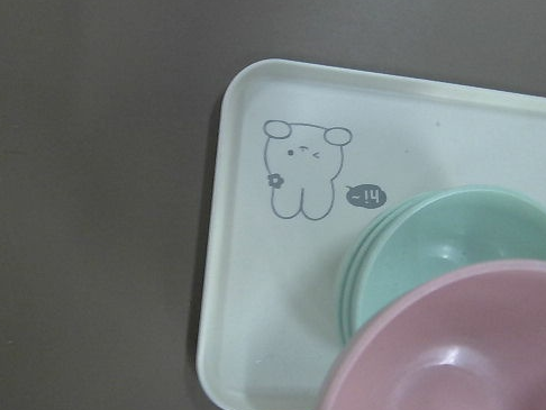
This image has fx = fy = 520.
Checking the spot at 537,123 against the spot at 35,9, the one with less depth is the spot at 35,9.
The picture puts the spot at 389,199 at a depth of 35.1 cm.
The straight-line distance between the spot at 537,123 and the spot at 389,199 is 12.6 cm.
The distance from the camera to the spot at 143,239 is 31.9 cm.
The camera sees the spot at 188,248 at a depth of 32.4 cm.
Taking depth into account, the spot at 188,248 and the spot at 418,103 are 18.2 cm apart.
